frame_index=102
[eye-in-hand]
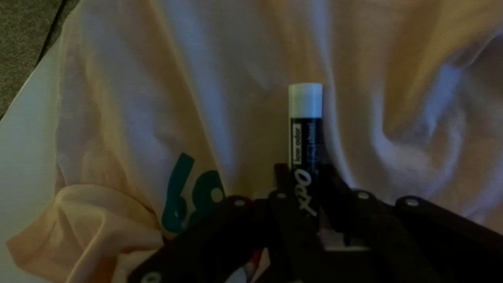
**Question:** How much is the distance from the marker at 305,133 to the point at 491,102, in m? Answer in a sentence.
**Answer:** It's about 0.09 m.

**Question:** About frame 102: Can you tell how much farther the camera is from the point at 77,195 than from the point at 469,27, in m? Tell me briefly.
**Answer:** About 0.05 m.

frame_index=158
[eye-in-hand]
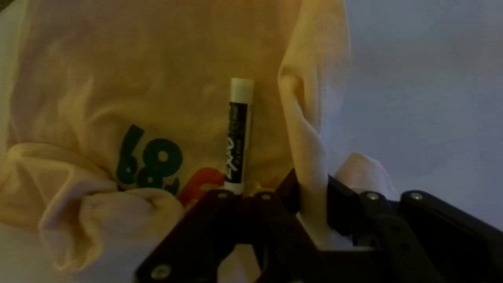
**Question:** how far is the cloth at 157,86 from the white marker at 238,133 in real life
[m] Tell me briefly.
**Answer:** Approximately 0.08 m.

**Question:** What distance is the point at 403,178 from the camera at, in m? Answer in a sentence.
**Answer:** It's roughly 0.25 m from the lens.

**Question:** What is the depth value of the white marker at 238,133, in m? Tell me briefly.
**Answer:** About 0.23 m from the camera.

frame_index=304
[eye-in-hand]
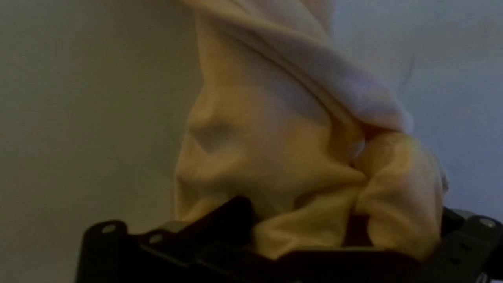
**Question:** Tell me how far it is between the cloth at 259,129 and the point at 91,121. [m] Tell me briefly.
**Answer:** About 0.09 m, straight-line.

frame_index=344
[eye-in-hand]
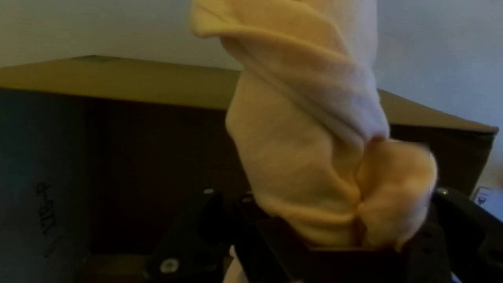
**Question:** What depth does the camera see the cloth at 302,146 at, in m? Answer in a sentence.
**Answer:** I'd say 0.10 m.

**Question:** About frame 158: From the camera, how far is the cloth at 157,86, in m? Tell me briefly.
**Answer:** About 0.23 m.

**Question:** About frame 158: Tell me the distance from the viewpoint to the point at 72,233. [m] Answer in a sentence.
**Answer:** The point at 72,233 sits about 0.22 m away.

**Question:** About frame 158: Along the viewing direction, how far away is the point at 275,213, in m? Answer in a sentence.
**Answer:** It's 0.11 m away.

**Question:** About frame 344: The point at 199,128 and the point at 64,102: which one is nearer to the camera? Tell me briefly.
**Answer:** Should be the point at 64,102.

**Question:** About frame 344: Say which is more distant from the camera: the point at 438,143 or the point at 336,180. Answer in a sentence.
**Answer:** The point at 438,143 is further.

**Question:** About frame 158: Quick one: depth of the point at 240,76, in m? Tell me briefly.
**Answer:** Somewhere near 0.23 m.

